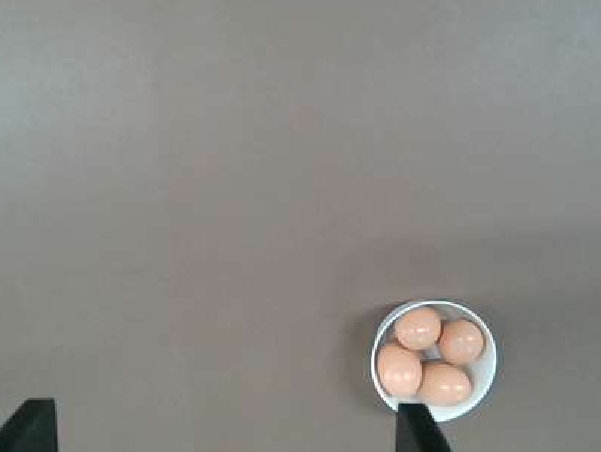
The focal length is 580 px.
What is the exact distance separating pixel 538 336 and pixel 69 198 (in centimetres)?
48.7

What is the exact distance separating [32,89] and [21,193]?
0.336 ft

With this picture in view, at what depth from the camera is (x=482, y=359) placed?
55.4 centimetres

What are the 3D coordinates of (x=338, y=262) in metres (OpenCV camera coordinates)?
(0.037, 0.036, 0.576)

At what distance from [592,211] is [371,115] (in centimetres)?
23.8

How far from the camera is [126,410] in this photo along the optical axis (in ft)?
1.933

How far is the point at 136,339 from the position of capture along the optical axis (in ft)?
1.897

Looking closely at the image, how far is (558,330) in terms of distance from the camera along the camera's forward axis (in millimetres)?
596

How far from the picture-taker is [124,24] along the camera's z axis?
532 millimetres

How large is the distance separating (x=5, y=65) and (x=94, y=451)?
398 millimetres

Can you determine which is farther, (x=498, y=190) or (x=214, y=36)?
(x=498, y=190)

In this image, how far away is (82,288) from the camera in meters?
0.568

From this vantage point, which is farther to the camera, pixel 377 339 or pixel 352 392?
pixel 352 392

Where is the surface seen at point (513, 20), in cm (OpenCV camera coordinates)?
(20.1, -19.5, 54.8)

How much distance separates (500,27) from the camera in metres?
0.549

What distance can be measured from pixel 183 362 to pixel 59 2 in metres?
0.371

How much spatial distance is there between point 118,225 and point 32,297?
116 mm

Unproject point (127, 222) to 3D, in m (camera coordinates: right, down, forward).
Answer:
(-0.170, -0.004, 0.560)

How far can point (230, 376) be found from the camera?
0.589 meters

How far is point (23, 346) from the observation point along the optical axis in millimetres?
574

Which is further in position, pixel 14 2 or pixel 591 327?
pixel 591 327
